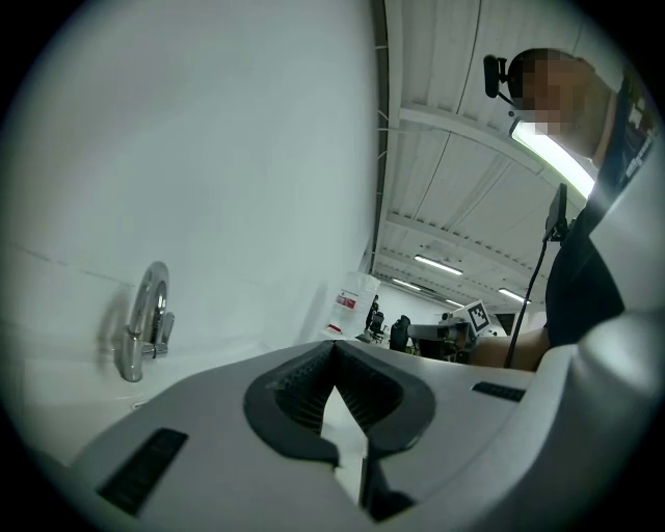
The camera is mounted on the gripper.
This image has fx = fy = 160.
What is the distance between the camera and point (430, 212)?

2295 mm.

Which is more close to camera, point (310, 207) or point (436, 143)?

Point (310, 207).

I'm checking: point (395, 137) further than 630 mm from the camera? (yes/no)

Yes.

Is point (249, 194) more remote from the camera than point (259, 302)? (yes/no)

No.

